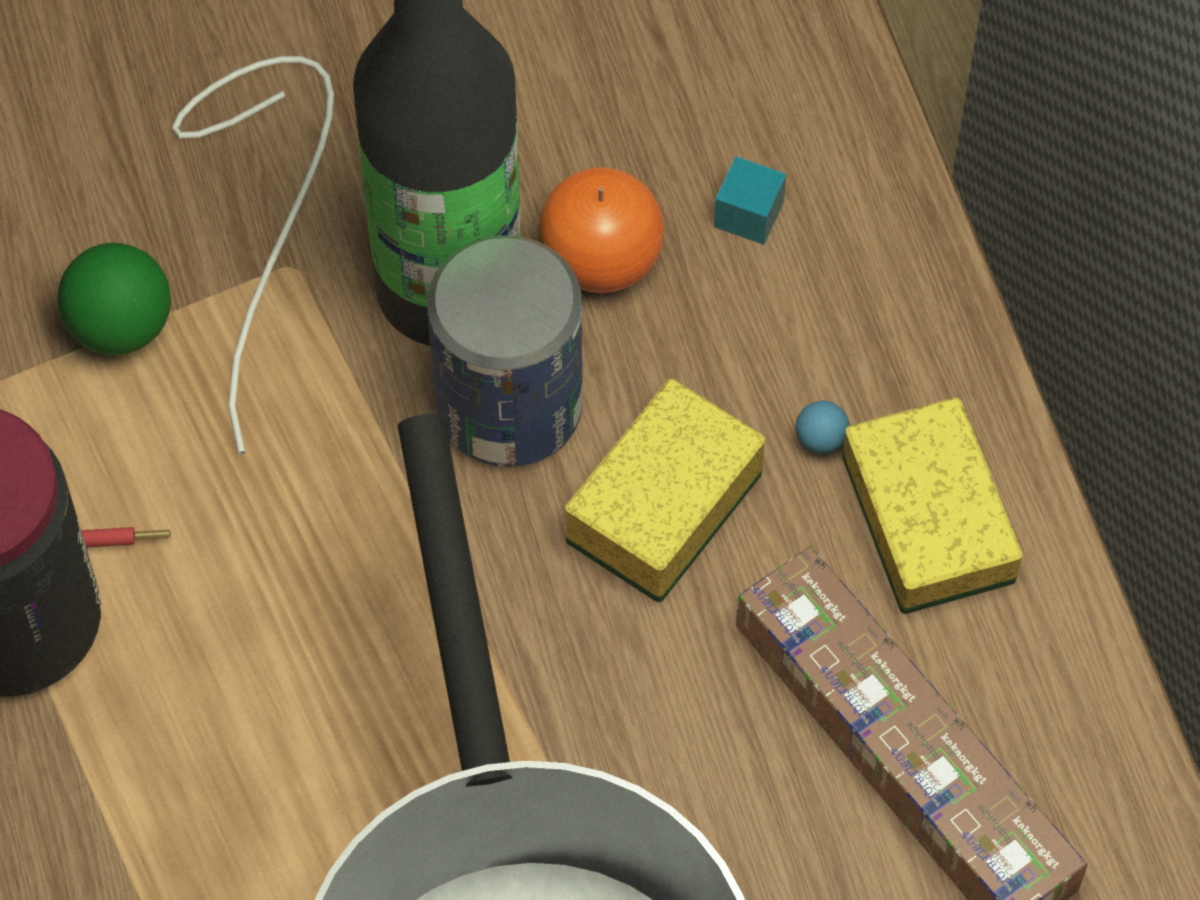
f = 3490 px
Relative to the camera, the cube @ (749, 200) sits at a depth of 5.9 feet.
The distance from the camera to the box @ (905, 737) comes out to 5.4 feet.
Along the camera's viewing axis, the can @ (506, 350) is 5.4 feet out.
The depth of the point at (623, 525) is 5.5 feet.
The distance between the lens and the point at (149, 415) is 5.8 feet.
From the lens, the sponge @ (931, 505) is about 5.6 feet away.
